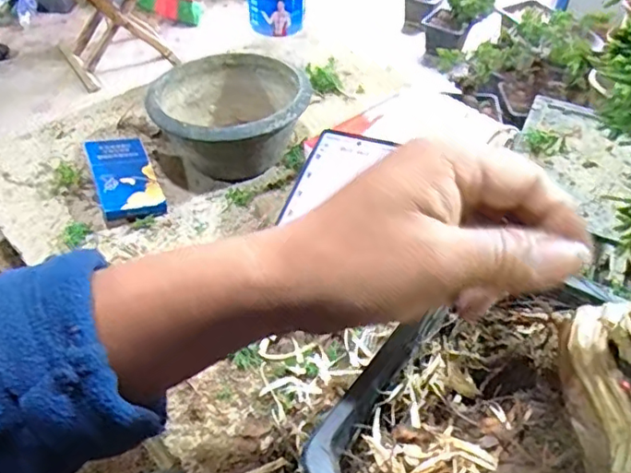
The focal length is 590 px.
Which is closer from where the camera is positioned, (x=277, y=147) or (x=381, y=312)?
(x=381, y=312)

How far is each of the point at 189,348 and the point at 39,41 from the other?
1879 millimetres

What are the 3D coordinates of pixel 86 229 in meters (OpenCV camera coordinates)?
(-0.204, -0.006, 0.514)

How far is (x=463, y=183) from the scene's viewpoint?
9.29 inches

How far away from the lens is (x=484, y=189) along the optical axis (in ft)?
0.789

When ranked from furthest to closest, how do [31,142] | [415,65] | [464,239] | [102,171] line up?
1. [415,65]
2. [31,142]
3. [102,171]
4. [464,239]

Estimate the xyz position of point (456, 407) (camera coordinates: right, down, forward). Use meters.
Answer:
(0.067, 0.082, 0.280)

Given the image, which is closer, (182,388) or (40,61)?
(182,388)

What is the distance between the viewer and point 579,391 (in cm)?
23.1

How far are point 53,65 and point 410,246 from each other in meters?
1.773

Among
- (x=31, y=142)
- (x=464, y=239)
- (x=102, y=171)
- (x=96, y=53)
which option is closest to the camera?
(x=464, y=239)

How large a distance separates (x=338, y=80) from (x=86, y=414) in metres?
0.526

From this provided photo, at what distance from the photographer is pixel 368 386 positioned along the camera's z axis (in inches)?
10.77

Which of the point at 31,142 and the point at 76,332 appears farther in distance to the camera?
the point at 31,142

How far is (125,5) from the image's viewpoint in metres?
1.658

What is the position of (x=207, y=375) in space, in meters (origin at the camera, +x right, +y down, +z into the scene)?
(-0.079, 0.101, 0.418)

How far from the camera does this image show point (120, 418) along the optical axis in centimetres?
23.3

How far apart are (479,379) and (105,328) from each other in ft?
0.591

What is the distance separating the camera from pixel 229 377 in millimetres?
418

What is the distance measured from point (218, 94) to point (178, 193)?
0.402 ft

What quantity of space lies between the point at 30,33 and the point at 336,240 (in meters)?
1.947

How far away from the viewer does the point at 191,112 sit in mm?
599

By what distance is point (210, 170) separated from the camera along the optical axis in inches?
21.47
